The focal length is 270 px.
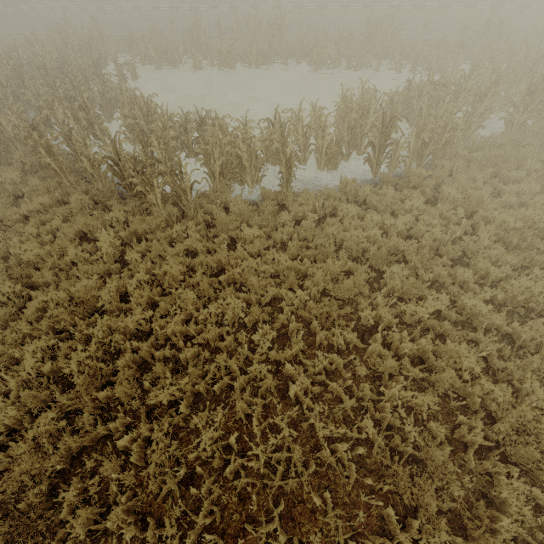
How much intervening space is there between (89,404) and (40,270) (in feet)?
13.6

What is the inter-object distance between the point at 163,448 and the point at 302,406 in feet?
7.33

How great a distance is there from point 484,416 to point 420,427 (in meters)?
1.10

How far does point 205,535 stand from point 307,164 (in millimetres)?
10018

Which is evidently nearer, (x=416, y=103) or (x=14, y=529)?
(x=14, y=529)

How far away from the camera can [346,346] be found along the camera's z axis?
5227 mm

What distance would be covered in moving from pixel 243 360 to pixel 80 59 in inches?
762

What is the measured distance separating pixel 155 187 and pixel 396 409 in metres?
6.88

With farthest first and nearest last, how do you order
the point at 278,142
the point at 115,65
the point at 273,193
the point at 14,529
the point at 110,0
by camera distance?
the point at 110,0, the point at 115,65, the point at 278,142, the point at 273,193, the point at 14,529

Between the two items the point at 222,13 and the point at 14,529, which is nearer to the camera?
the point at 14,529

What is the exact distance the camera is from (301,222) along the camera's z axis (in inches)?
297

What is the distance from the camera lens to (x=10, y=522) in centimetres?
337

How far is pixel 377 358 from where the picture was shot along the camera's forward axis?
4.77 m

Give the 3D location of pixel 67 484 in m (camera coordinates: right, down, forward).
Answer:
(-3.01, 3.12, 4.01)

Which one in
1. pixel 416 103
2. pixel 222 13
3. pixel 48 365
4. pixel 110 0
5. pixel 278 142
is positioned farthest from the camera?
pixel 110 0

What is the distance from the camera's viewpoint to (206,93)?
51.8ft

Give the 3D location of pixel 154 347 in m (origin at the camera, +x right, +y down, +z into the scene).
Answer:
(-2.30, 1.47, 5.30)

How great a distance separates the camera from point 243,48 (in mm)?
16766

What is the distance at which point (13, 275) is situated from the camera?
605 centimetres

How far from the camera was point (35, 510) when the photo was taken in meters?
3.60

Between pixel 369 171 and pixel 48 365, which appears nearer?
pixel 48 365

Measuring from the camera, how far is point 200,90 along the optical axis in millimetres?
16094

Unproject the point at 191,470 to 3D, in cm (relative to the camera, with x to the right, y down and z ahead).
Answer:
(-120, 297, 407)
